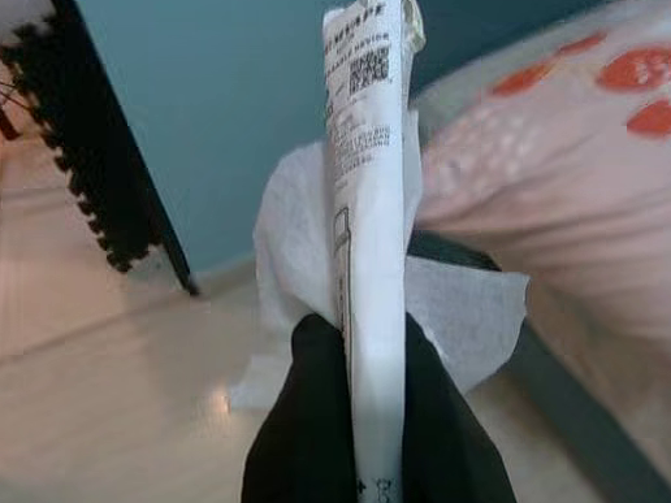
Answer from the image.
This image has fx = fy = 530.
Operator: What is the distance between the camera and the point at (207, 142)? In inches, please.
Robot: 36.5 in.
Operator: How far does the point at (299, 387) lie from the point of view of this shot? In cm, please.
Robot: 7.3 cm.
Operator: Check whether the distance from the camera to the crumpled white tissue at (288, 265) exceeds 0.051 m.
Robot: Yep.
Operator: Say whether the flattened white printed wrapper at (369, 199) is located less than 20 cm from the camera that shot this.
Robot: Yep.
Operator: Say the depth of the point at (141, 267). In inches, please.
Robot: 48.2 in.
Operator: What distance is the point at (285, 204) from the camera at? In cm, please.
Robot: 11.9 cm.
